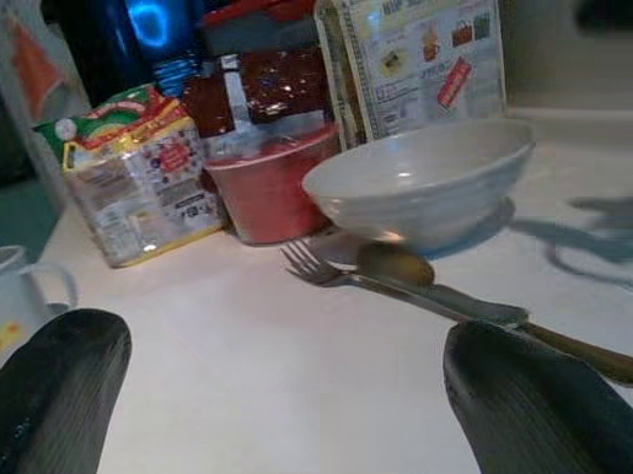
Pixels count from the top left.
Does the printed packet surpass 8.9 cm in width? Return a boolean.

true

